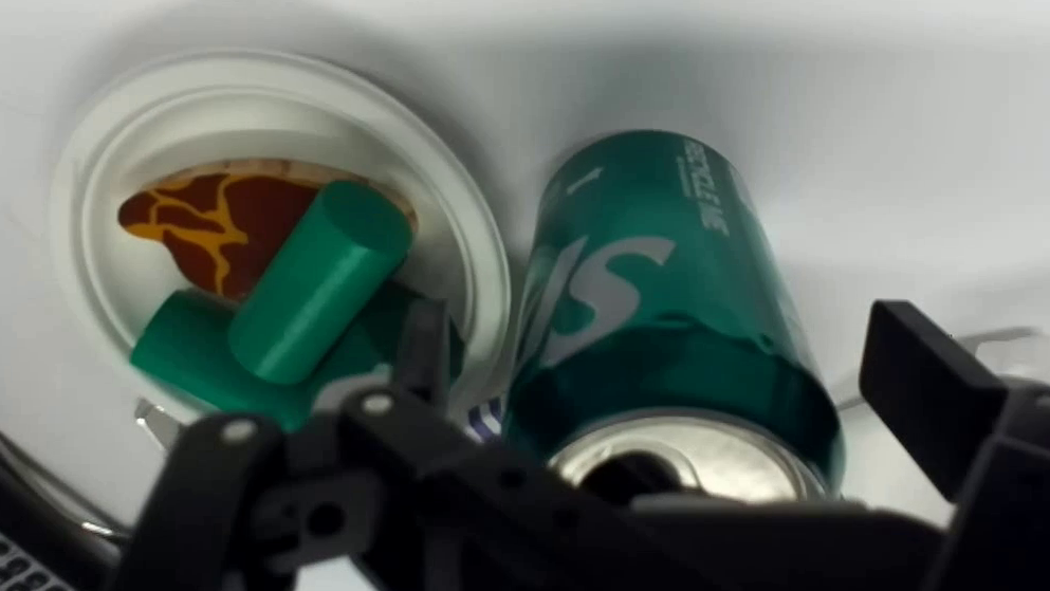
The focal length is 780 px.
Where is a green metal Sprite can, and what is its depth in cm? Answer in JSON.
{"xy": [667, 390], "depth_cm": 12.9}
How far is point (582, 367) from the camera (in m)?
0.139
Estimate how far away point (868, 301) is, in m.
0.252
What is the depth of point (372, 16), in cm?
22.2
